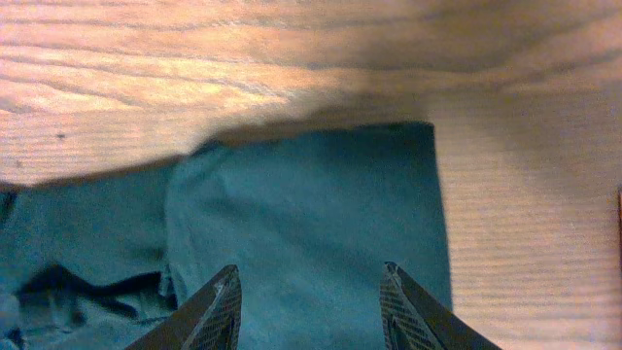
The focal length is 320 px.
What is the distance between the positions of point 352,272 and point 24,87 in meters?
0.262

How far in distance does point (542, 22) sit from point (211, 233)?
252mm

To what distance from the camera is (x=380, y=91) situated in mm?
205

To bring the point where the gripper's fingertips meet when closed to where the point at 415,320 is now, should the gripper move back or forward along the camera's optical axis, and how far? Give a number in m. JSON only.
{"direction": "back", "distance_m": 0.029}

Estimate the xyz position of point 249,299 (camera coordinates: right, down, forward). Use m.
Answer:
(-0.040, 0.086, 0.214)

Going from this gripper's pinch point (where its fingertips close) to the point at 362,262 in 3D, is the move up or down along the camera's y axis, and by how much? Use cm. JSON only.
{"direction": "down", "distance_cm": 2.4}

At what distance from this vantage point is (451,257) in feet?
0.684

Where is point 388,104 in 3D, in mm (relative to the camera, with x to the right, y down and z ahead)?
(52, -45, 206)

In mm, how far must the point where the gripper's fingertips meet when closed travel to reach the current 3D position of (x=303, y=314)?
133

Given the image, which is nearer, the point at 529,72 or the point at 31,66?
the point at 529,72

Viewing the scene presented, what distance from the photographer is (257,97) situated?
0.211 m

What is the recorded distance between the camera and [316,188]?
20.6cm

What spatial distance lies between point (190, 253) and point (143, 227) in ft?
0.131

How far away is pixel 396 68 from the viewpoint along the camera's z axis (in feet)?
0.669

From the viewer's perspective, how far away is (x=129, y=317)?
214 millimetres

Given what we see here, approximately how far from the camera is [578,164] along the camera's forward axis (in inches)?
7.86

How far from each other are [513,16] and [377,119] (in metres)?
0.106

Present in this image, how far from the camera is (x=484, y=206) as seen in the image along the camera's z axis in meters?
0.205

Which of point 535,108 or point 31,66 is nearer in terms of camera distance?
point 535,108

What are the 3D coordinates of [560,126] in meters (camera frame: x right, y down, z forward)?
(0.161, -0.030, 0.199)

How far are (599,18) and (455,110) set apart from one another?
101mm

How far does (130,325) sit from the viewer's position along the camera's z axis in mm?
216

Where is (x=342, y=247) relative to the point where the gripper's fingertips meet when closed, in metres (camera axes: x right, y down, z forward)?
(0.023, 0.014, 0.115)

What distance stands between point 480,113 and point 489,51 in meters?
0.040
